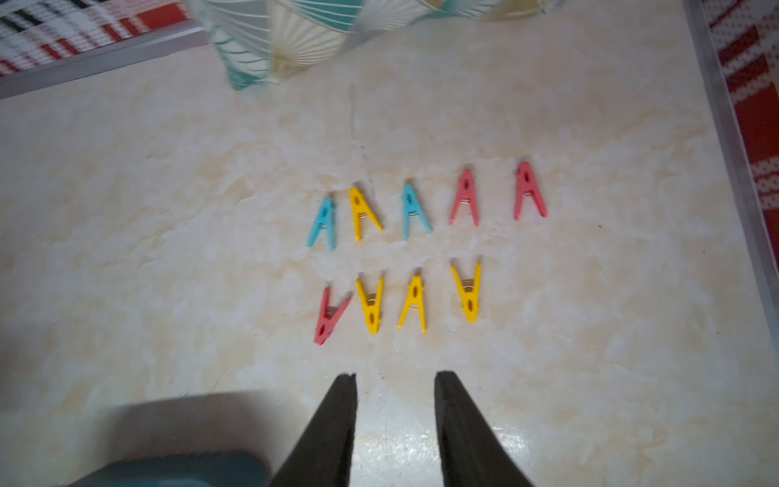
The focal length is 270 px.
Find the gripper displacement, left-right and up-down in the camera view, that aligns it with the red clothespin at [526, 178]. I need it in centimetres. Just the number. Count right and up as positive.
13.9, 1.5
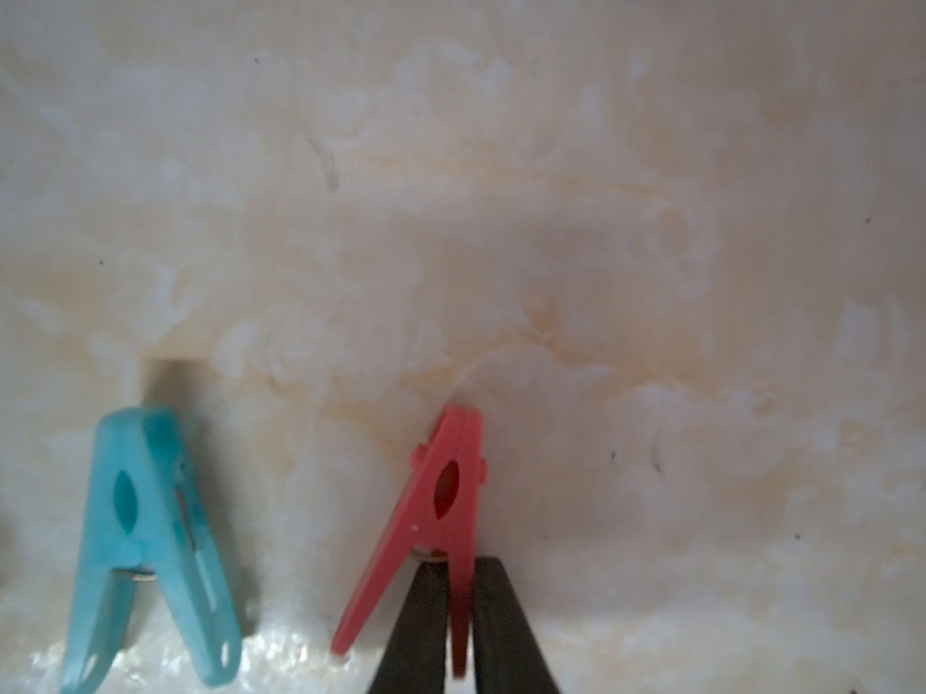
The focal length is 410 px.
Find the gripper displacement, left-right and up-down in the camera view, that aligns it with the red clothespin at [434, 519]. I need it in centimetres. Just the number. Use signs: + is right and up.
-0.5, 2.2
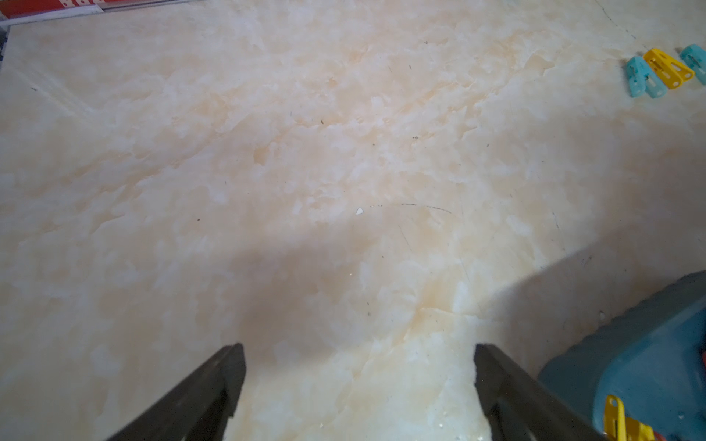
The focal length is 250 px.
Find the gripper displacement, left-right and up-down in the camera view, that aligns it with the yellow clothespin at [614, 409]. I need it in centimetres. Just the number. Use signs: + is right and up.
17.3, -9.4
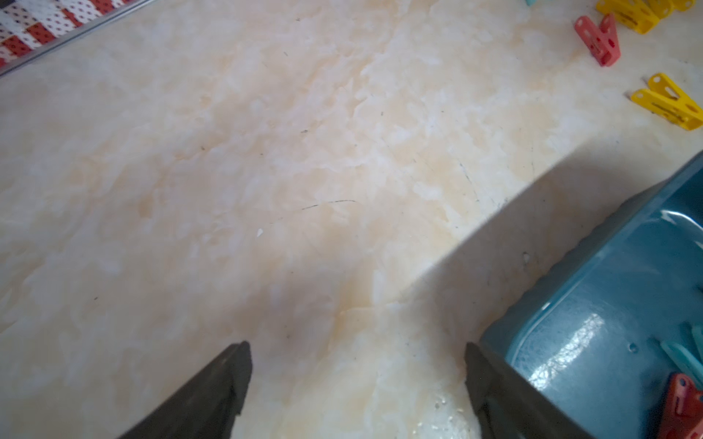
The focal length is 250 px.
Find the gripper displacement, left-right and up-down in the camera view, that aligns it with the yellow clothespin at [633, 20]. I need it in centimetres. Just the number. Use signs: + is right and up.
28.8, 14.2
